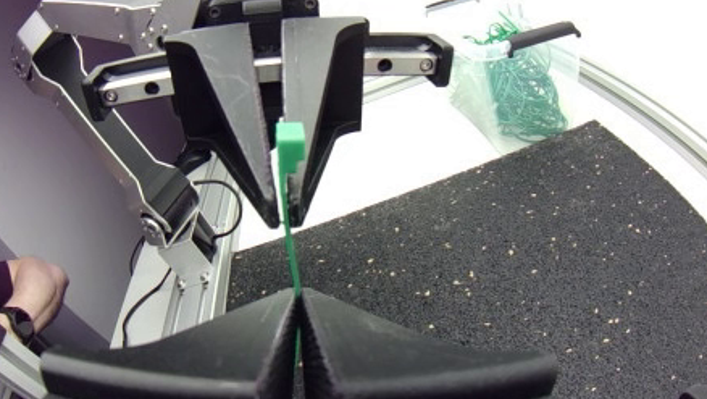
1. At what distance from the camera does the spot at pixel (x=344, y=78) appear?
Roughly 14 centimetres.
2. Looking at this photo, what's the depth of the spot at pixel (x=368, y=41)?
Roughly 15 centimetres.
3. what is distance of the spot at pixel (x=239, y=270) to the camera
Roughly 48 centimetres.
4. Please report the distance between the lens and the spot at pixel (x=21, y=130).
Roughly 105 centimetres.
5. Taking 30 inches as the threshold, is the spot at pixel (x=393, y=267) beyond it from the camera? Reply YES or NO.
NO.
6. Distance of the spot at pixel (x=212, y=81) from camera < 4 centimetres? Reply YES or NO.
NO.
